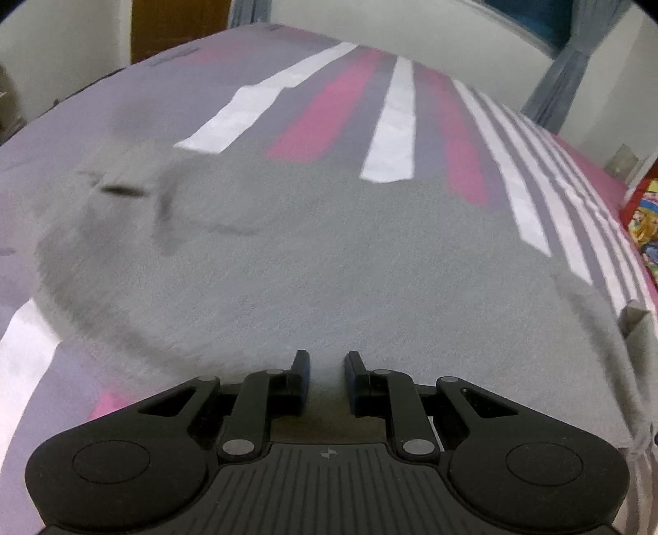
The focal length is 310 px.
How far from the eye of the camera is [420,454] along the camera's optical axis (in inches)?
2.24

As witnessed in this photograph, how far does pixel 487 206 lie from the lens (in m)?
0.320

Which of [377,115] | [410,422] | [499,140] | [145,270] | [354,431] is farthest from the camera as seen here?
[499,140]

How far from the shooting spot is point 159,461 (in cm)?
4.9

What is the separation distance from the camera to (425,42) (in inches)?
49.61

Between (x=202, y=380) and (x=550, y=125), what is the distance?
2139 mm

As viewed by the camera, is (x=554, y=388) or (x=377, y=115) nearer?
(x=554, y=388)

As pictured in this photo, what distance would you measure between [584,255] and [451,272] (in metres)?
0.321

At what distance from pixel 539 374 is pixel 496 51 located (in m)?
1.932

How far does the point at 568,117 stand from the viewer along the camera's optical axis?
1295 mm

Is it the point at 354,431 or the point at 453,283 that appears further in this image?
the point at 453,283

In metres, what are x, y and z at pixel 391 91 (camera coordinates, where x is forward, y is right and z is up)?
(0.509, 0.118, 0.386)

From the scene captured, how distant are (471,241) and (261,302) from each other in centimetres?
19.4

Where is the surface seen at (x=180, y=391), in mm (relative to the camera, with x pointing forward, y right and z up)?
(82, -47, -33)

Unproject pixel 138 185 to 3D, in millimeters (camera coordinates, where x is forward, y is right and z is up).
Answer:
(194, -152, 78)

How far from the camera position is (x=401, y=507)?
43 millimetres

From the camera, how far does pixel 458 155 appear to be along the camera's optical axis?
0.389 metres

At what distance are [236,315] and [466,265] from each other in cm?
18.3

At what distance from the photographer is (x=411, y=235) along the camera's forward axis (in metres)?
0.240

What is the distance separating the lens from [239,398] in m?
0.081

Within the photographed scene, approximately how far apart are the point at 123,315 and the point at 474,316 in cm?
23.4

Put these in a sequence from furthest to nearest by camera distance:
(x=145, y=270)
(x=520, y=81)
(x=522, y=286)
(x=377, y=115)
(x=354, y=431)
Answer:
(x=520, y=81)
(x=377, y=115)
(x=522, y=286)
(x=145, y=270)
(x=354, y=431)

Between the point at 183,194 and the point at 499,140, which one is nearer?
the point at 183,194
